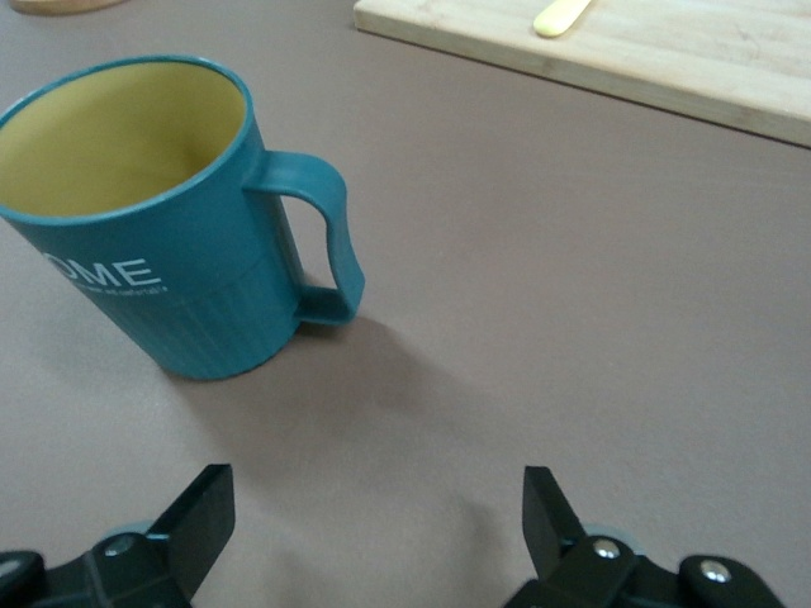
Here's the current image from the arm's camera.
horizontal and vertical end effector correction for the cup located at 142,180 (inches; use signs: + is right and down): [-3.9, -4.4]
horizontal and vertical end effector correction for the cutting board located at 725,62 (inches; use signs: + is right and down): [+7.9, -7.8]
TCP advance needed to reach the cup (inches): 1.8
